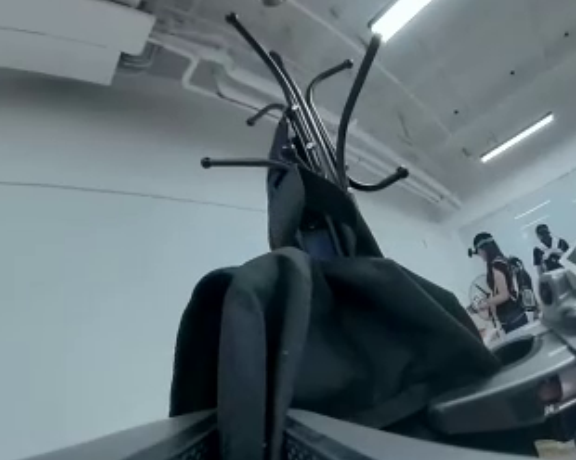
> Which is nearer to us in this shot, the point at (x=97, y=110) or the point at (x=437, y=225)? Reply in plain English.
The point at (x=97, y=110) is closer.
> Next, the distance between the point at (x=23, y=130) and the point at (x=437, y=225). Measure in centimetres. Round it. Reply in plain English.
approx 510cm
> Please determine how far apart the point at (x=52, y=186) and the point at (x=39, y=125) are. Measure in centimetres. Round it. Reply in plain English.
It's about 43cm.
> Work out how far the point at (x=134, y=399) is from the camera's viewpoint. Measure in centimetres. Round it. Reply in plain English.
The camera is 93cm from the point at (x=134, y=399).
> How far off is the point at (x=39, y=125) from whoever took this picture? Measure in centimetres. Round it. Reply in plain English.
The camera is 117cm from the point at (x=39, y=125).
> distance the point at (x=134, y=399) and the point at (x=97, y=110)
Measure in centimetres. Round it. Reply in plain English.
Roughly 167cm.
